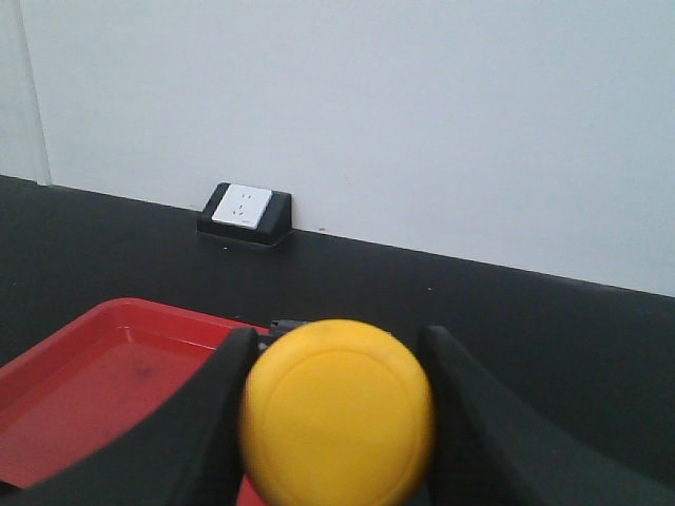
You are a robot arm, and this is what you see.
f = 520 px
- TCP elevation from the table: 0.309 m.
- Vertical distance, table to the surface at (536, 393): 0.000 m.
